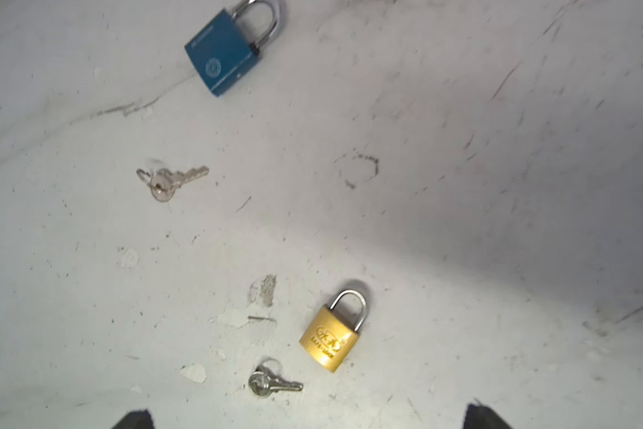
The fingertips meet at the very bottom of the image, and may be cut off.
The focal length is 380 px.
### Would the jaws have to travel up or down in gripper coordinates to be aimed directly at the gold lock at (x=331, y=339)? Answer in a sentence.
Shift down.

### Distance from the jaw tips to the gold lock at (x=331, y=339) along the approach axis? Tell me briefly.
Looks like 89 millimeters.

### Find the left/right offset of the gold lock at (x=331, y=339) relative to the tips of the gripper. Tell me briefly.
From here, 17 millimeters right.

